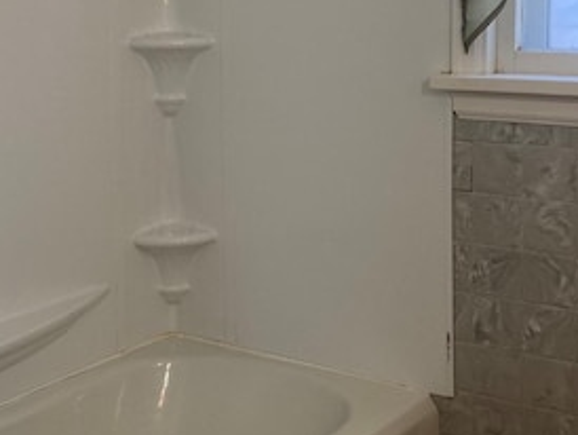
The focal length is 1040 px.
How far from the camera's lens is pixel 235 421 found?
2607 mm

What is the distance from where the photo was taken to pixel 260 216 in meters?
2.64

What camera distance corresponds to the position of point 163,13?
8.67 ft

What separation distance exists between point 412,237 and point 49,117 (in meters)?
0.88

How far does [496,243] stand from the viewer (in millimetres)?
2312

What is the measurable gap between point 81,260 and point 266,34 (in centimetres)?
71

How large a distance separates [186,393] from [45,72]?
34.2 inches

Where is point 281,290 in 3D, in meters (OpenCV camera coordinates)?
(-0.02, 0.18, 2.64)

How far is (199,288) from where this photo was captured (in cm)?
277

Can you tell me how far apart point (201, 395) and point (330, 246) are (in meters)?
0.50

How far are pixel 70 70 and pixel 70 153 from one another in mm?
196

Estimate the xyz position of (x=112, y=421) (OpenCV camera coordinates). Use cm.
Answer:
(-43, 49, 256)

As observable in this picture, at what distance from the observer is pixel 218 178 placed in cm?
268

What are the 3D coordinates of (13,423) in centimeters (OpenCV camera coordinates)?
(-60, 45, 232)

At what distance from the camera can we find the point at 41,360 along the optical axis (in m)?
2.46

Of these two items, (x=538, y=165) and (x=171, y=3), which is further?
(x=171, y=3)

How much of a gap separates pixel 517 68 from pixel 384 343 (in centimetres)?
72

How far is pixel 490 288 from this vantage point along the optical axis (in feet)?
7.68

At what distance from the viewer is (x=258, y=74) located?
2.57m

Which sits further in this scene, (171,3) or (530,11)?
(171,3)
